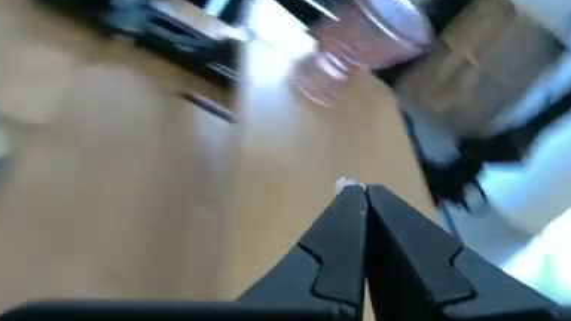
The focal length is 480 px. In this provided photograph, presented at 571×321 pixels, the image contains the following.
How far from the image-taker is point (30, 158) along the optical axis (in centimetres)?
39.6

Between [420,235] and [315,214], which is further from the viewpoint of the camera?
[315,214]

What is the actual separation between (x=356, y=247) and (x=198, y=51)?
56.3cm

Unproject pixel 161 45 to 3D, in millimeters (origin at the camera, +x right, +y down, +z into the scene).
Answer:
(-150, -140, 585)

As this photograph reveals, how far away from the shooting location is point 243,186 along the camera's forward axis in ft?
0.951

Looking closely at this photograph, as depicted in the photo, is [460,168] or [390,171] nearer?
[390,171]

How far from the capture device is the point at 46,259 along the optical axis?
1.153 feet

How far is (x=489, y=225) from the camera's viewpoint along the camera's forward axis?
320.5 cm

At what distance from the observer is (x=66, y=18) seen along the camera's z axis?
537 millimetres

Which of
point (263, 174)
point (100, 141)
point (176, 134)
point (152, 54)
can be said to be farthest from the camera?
point (152, 54)

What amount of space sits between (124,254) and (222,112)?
248 mm

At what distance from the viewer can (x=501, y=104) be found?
149.07 inches

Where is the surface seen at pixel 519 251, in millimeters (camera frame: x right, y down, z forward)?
(1570, 612, 3170)

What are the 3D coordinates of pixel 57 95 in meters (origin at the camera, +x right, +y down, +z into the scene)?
(-0.211, -0.061, 0.455)

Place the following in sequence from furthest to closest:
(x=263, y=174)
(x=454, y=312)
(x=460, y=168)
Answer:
(x=460, y=168) > (x=263, y=174) > (x=454, y=312)

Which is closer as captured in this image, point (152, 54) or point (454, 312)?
point (454, 312)

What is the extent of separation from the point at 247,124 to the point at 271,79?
7.6cm

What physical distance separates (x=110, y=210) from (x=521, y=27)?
3.730 metres

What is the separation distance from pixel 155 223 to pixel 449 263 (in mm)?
385

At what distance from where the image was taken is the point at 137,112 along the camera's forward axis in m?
0.505

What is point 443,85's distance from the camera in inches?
147.51

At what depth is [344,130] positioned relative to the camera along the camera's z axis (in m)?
0.417

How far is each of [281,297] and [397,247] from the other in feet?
0.077
